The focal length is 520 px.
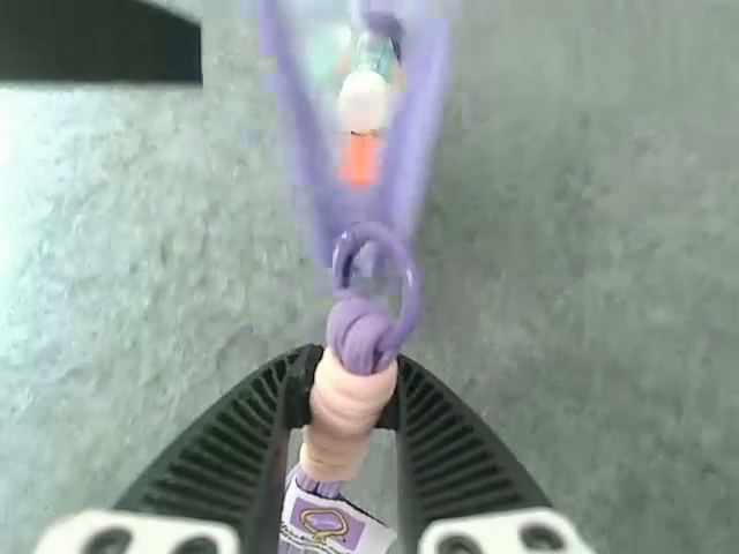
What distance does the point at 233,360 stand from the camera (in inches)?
11.76

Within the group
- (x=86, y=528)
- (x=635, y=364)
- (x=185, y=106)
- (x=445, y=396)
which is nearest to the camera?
(x=86, y=528)

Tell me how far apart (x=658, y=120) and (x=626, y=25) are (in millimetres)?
85

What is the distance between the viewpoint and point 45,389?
30.5 centimetres

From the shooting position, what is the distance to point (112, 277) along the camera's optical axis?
331 mm

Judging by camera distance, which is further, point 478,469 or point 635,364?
point 635,364

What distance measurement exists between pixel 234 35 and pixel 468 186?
0.754ft

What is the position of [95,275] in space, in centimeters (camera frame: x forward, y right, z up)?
(33.3, -18.1, 0.2)

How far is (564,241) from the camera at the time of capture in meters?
0.304

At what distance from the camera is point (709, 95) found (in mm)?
333

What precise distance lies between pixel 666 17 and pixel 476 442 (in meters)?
0.386

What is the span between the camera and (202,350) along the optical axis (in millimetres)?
303

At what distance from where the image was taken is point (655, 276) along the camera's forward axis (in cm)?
28.9

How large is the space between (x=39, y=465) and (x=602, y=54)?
43.1cm

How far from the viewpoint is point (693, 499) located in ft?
0.803

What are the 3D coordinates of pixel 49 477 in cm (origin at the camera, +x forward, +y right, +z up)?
(28.4, -18.0, -10.9)

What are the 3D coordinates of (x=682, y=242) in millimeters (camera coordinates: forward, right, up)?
(296, 171, 20)

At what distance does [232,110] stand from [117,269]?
0.138m

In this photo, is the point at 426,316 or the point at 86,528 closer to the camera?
the point at 86,528

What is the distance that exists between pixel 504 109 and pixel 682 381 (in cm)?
19.8

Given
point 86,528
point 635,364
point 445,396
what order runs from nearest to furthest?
point 86,528, point 445,396, point 635,364

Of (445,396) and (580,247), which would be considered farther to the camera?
(580,247)

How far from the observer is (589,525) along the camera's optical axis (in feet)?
0.803
